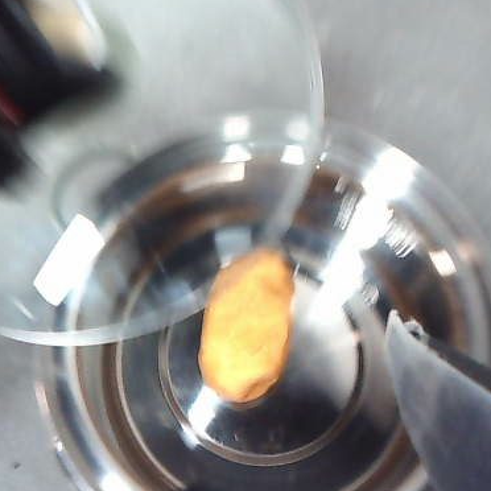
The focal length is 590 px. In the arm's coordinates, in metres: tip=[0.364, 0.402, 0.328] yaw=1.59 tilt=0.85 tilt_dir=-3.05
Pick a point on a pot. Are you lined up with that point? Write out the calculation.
Pot: at (454, 279)
Spot straight below the gripper: (220, 451)
Error right in the image: about 0.125 m
Error up in the image: about 0.077 m
Image right, in the arm's axes = (cos(yaw), sin(yaw)) = (cos(1.59), sin(1.59)) = (-0.019, 1.000)
Image up, in the arm's axes = (-sin(yaw), cos(yaw)) = (-1.000, -0.019)
Move = error right * image right + error up * image up = 0.125 * (-0.019, 1.000) + 0.077 * (-1.000, -0.019) = (-0.079, 0.124) m
Target = tip + move = (0.364, 0.402) + (-0.079, 0.124) = (0.285, 0.526) m
Length of the move = sqrt((-0.079)^2 + 0.124^2) = 0.147 m
Lined up (within 0.02 m)? 0.147 >= 0.02, so no
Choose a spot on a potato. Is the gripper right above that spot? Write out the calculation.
Potato: at (248, 322)
Spot straight below the gripper: (220, 451)
Error right in the image: about 0.018 m
Error up in the image: about 0.061 m
Image right, in the arm's axes = (cos(yaw), sin(yaw)) = (cos(1.59), sin(1.59)) = (-0.019, 1.000)
Image up, in the arm's axes = (-sin(yaw), cos(yaw)) = (-1.000, -0.019)
Move = error right * image right + error up * image up = 0.018 * (-0.019, 1.000) + 0.061 * (-1.000, -0.019) = (-0.061, 0.017) m
Target = tip + move = (0.364, 0.402) + (-0.061, 0.017) = (0.303, 0.419) m
Length of the move = sqrt((-0.061)^2 + 0.017^2) = 0.063 m
Lined up (within 0.02 m)? 0.063 >= 0.02, so no
